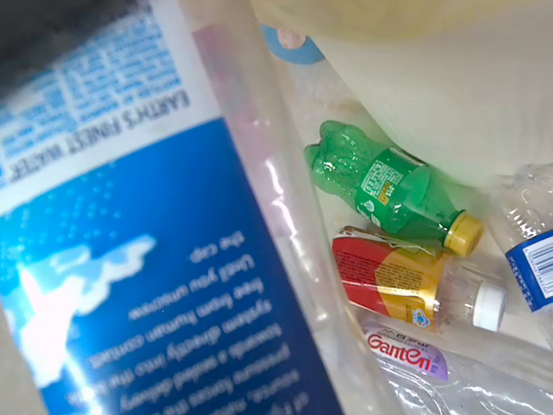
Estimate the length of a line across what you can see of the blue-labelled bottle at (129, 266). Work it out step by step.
Real size: about 4.6 cm
Edges: (6, 314), (313, 195)
Size in pixels = sqrt((313 - 6)^2 + (314 - 195)^2) = 329 px
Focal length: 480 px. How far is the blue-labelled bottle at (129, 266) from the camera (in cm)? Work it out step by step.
Depth = focal length * real size / size in pixels = 480 * 4.6 / 329 = 6.7 cm
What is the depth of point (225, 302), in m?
0.065
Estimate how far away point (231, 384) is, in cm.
6.5
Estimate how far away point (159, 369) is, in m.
0.064
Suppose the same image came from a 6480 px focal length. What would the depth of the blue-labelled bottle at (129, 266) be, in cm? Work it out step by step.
Depth = focal length * real size / size in pixels = 6480 * 4.6 / 329 = 90.6 cm
